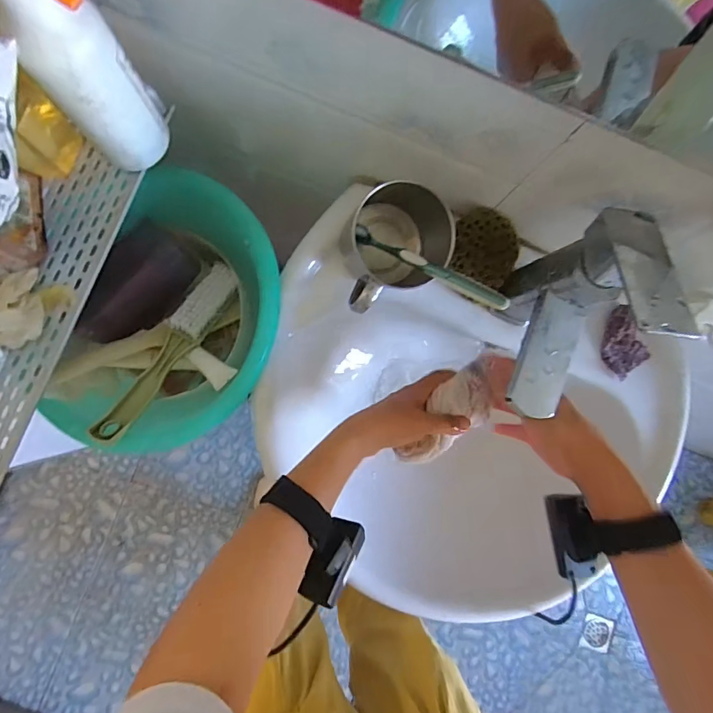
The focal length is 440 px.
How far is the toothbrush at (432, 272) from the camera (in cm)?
40.8
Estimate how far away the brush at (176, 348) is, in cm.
47.5
